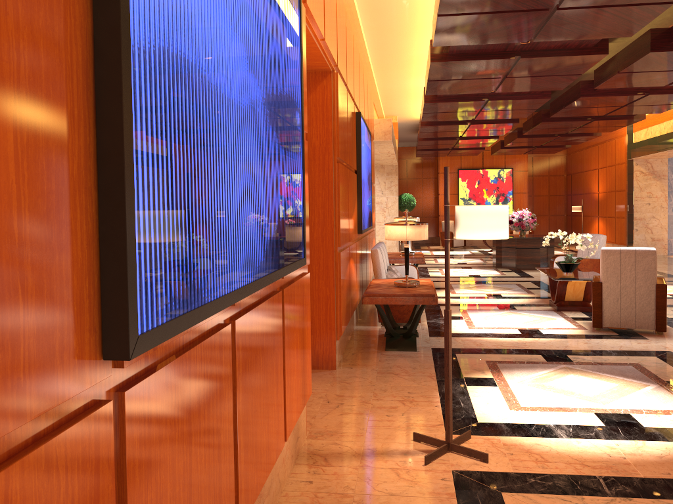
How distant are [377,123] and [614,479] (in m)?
8.85

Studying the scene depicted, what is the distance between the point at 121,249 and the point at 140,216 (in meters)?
0.10

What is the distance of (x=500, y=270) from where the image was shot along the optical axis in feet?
43.0

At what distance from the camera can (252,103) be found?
208 cm

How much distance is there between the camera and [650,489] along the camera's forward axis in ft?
9.52

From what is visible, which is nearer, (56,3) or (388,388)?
(56,3)

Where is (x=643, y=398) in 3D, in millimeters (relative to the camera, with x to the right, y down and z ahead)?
(2257, 1248, 4288)

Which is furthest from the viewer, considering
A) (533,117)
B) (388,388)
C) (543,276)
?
(533,117)

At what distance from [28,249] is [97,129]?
0.99ft

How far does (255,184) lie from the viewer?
2.12 metres

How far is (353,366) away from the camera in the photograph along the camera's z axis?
5.27 meters

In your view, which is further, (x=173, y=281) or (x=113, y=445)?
(x=173, y=281)

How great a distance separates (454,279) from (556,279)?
4258mm

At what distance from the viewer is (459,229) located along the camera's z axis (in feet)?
10.8

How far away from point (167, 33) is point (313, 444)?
281 cm

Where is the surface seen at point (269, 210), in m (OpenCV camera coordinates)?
(-0.27, -0.07, 2.32)

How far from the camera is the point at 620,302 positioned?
6.45 m

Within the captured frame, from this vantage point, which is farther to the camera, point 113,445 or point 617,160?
point 617,160

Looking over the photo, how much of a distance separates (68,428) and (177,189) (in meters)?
0.59

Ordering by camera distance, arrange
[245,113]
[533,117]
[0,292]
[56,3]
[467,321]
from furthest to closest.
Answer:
[533,117] > [467,321] > [245,113] > [56,3] > [0,292]

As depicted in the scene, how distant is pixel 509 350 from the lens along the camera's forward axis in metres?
5.76

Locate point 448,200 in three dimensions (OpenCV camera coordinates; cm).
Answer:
(64, -16, 334)

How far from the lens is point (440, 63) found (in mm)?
7459
